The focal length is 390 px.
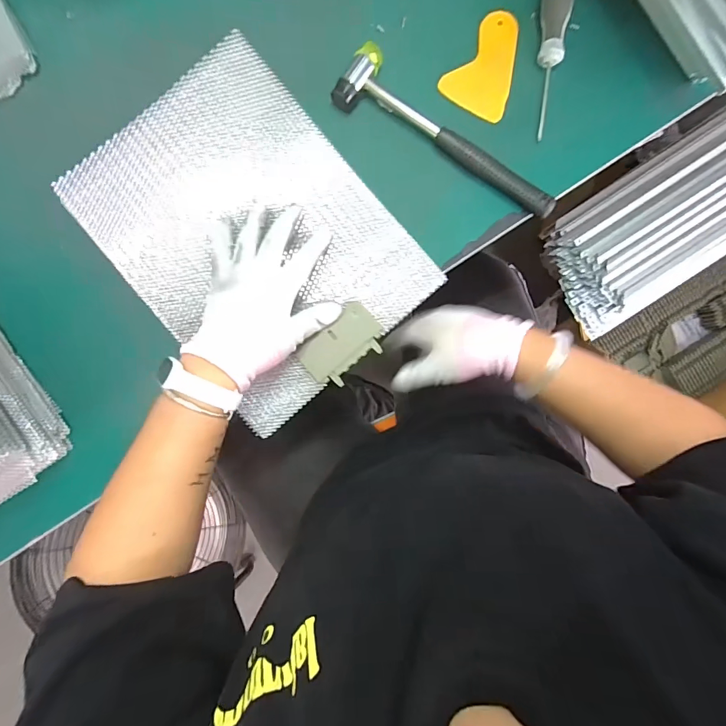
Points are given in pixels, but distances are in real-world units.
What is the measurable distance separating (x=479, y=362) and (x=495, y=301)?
26.2cm

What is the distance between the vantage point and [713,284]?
80.6 cm

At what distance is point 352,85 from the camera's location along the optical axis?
0.381m

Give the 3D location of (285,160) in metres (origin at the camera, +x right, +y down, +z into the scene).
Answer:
(-0.079, -0.208, 0.404)

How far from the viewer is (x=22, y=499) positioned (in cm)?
47.8

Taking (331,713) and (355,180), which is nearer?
(331,713)

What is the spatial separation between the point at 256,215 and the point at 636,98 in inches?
16.25

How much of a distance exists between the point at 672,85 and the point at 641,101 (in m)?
0.026

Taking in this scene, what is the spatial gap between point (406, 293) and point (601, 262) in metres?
0.307

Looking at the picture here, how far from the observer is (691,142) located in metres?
0.547

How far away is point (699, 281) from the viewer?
806 millimetres

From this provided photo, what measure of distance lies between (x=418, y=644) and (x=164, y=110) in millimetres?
513

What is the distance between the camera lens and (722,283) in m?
0.804

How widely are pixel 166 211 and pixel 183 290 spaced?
0.279 ft

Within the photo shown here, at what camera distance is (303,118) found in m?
0.401

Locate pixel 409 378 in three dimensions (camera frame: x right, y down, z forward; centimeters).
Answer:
(5.2, 1.7, 43.3)

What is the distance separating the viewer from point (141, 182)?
40.6 cm

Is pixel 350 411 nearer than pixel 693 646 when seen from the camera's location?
No

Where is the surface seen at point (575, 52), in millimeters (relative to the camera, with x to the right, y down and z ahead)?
(220, -321, 405)

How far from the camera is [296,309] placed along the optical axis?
0.376 meters

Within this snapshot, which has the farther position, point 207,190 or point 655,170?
point 655,170

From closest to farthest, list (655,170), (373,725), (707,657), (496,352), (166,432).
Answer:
(707,657)
(373,725)
(166,432)
(496,352)
(655,170)

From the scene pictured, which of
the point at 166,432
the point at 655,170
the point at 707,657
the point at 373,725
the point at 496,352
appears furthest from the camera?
the point at 655,170
